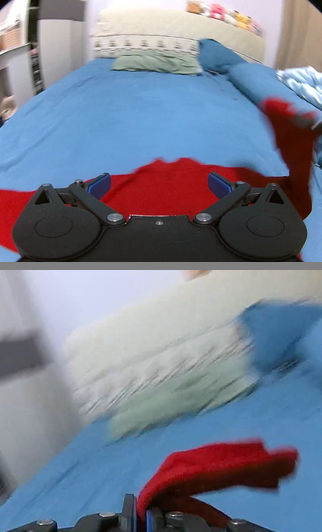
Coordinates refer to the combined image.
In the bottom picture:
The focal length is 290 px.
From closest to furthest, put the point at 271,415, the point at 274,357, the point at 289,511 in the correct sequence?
the point at 289,511
the point at 271,415
the point at 274,357

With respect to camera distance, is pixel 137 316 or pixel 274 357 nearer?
pixel 274 357

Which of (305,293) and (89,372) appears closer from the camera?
(305,293)

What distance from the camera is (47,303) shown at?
163.3cm

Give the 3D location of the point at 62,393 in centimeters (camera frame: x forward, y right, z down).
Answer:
(183.8, -66.0, -6.0)

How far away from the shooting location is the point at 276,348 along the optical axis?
1.149 metres

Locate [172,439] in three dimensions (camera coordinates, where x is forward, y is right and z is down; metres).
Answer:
(0.910, 0.037, 0.123)

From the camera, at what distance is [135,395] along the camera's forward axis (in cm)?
130.7

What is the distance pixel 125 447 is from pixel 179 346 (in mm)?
618

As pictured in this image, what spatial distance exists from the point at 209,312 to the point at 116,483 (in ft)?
3.211

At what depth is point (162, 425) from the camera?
1094 millimetres

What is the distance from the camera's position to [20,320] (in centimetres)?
171.2

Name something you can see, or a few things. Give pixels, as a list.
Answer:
- red garment [218, 466]

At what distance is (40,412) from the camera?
1684 millimetres

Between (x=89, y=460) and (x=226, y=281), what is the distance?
107.2 cm

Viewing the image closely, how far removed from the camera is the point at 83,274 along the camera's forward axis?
154.8 centimetres

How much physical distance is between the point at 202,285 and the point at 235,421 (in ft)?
2.743

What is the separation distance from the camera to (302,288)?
1247 mm
